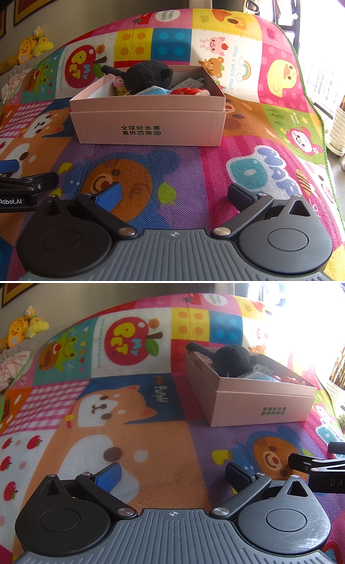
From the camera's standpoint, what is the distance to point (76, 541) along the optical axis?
37 mm

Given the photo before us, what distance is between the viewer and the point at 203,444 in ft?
0.613

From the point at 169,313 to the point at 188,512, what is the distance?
431mm

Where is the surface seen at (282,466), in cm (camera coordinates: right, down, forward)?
(13.0, 4.8, 15.5)

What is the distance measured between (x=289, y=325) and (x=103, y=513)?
26.02 inches

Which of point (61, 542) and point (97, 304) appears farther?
point (97, 304)

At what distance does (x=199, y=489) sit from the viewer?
140 millimetres

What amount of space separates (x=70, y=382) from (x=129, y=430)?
0.912 feet

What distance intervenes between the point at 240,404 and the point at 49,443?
269 mm

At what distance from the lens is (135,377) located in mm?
353

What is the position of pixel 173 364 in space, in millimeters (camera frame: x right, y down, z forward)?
(2, -154, 382)

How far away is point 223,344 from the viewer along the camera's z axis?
0.382 m

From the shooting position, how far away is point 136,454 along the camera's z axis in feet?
0.572

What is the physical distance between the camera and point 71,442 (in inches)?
7.25

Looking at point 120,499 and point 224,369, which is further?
point 224,369

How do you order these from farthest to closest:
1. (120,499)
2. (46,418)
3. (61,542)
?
1. (46,418)
2. (120,499)
3. (61,542)

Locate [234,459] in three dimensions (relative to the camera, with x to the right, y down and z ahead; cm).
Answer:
(6.9, 3.6, 16.7)

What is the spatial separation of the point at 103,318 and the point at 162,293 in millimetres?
899

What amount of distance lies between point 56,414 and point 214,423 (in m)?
0.268

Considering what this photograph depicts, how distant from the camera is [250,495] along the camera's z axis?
7.2 cm

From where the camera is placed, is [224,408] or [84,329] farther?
[84,329]

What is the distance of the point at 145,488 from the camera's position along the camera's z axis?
141mm

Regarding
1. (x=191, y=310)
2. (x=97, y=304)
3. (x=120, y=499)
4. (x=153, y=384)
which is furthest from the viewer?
(x=97, y=304)
